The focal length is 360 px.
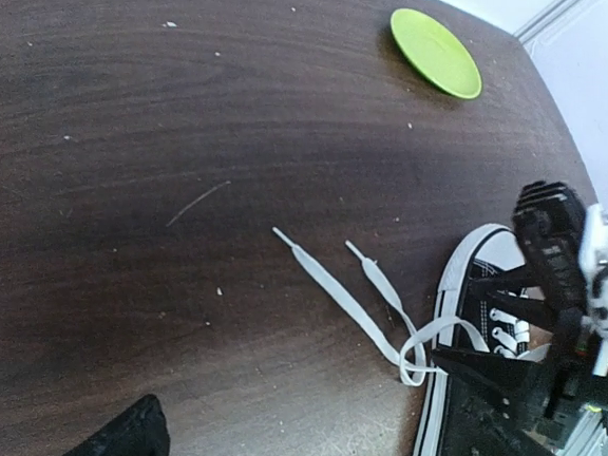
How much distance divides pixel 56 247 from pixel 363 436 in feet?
0.795

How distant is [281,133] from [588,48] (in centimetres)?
76.1

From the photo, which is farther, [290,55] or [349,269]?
[290,55]

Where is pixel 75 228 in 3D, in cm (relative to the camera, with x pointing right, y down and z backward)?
(-14.3, -0.1, -19.2)

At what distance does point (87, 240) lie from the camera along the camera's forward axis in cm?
19.3

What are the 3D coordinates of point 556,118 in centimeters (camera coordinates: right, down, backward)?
(50.4, -22.2, -56.5)

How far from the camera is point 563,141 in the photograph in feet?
1.773

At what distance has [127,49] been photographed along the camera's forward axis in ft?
0.801

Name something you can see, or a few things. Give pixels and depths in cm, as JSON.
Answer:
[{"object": "table", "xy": [267, 301], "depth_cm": 22.9}]

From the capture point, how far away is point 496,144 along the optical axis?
41.1 centimetres

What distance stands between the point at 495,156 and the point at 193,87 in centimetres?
35.9

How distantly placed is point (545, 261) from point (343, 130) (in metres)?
0.216

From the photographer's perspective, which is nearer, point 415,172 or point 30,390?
point 30,390

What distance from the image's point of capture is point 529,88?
21.53 inches

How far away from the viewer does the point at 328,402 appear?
0.222 meters

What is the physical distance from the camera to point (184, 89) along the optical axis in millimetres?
254

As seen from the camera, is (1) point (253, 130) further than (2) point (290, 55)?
No

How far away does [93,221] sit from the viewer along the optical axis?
0.650 ft
